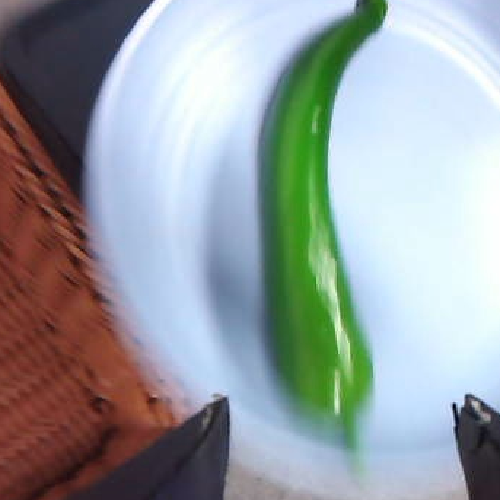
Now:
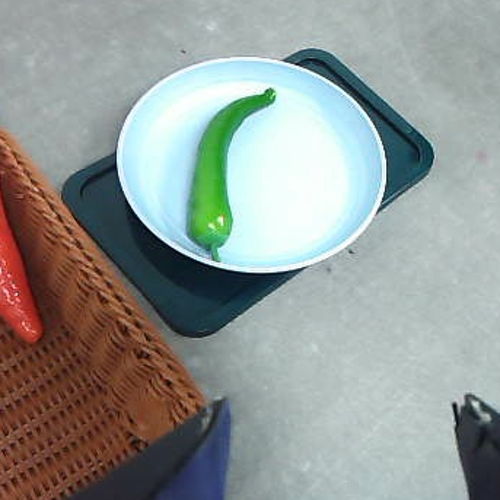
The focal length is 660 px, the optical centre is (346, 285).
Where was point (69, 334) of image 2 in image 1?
[5, 249]
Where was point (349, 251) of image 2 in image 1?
hidden
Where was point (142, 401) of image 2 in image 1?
[103, 354]
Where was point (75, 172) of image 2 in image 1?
[12, 10]
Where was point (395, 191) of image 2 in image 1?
hidden
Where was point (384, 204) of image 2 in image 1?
hidden
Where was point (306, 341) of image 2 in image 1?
hidden
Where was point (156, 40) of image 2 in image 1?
out of view
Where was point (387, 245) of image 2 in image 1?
hidden
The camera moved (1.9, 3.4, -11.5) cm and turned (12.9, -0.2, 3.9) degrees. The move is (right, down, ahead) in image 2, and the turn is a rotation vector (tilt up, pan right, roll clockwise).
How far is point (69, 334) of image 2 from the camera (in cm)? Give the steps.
In image 1: (5, 249)
Lens distortion: small
Corrected for the turn = (5, 249) rotated by (-12.9, 0.2, -3.9) degrees = (6, 422)
Disparity in y = 422 - 334 = 88 px
Pixels from centre = 422 - 285 = 137 px
Depth = (focal length * move down - pixels from centre * move ahead) / disparity = (660 * 3.4 - 137 * (-11.5)) / 88 = (2244 - (-1575.5)) / 88 = 3819.5 / 88 = 43.4 cm
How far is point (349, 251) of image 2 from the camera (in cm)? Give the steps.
In image 1: hidden, so can't triangulate
Depth ≈ 50.9 cm
